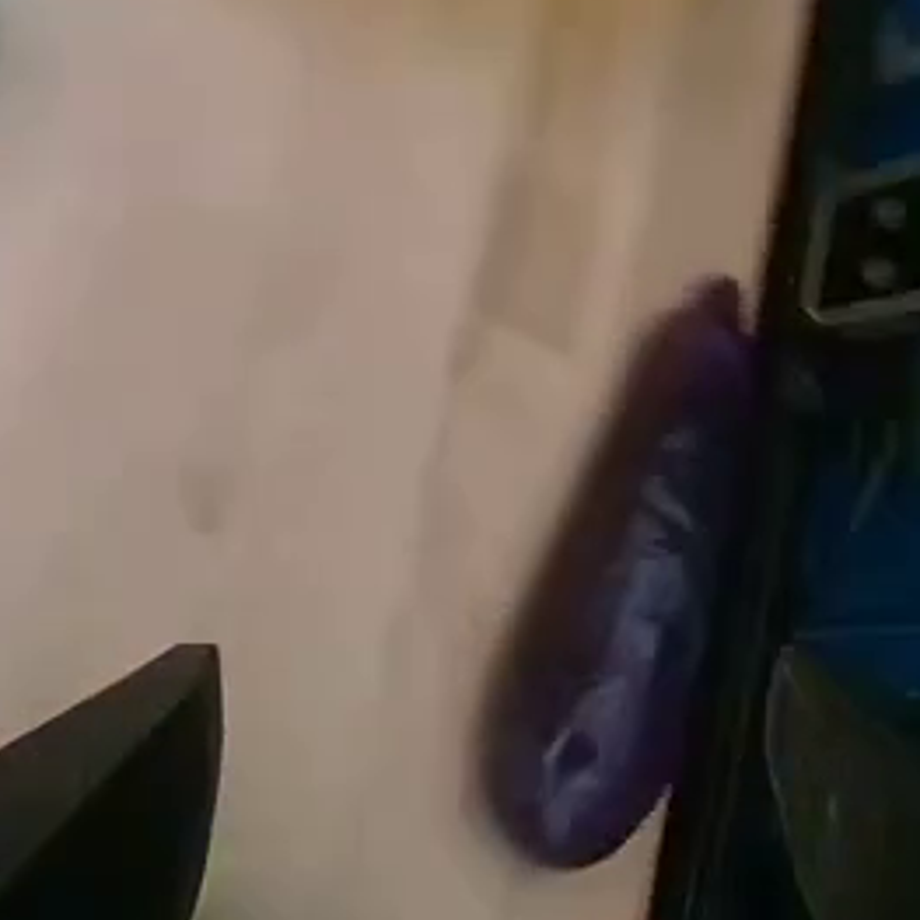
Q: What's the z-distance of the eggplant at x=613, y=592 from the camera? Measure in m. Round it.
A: Maybe 0.28 metres.
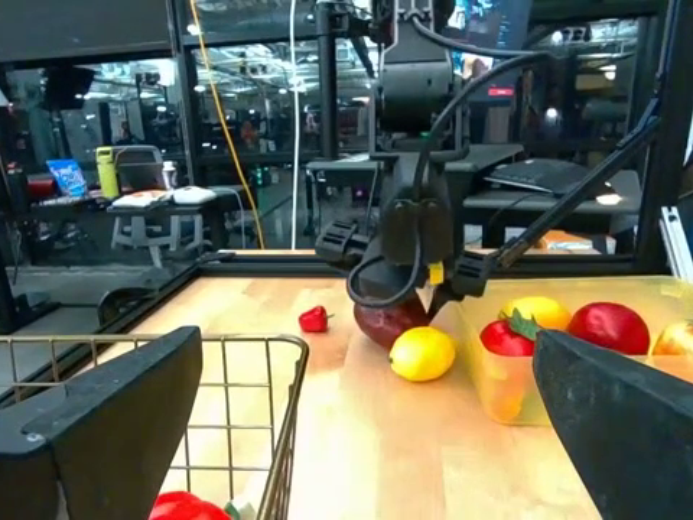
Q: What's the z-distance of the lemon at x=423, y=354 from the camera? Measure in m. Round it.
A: Maybe 0.45 metres.
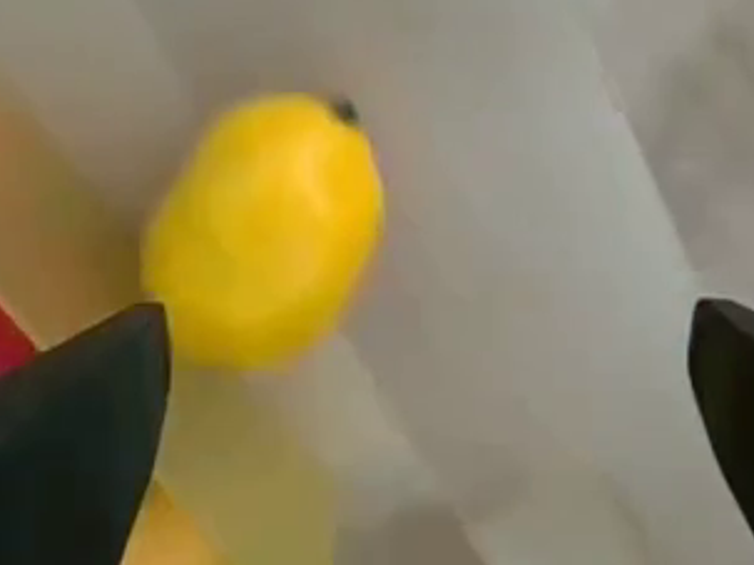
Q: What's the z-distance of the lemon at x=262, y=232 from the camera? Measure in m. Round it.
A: Maybe 0.17 metres.
